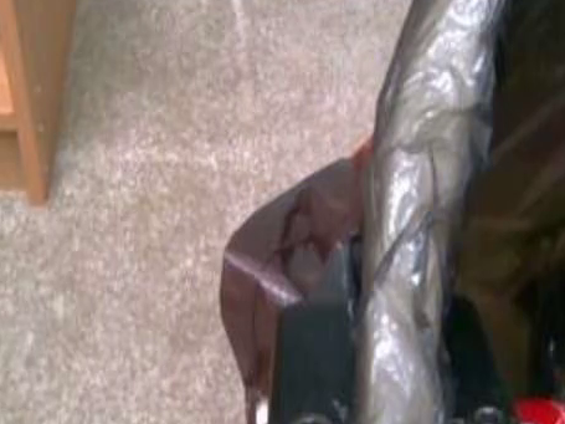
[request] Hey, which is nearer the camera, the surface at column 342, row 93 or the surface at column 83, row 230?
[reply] surface at column 83, row 230
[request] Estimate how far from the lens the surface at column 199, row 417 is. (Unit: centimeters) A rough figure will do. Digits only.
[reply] 41
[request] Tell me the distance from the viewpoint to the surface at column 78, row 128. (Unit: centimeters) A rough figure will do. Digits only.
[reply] 56
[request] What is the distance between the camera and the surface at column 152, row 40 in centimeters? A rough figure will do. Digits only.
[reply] 66
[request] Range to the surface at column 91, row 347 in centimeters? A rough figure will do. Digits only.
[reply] 43
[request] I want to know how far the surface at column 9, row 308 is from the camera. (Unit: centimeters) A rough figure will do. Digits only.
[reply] 44
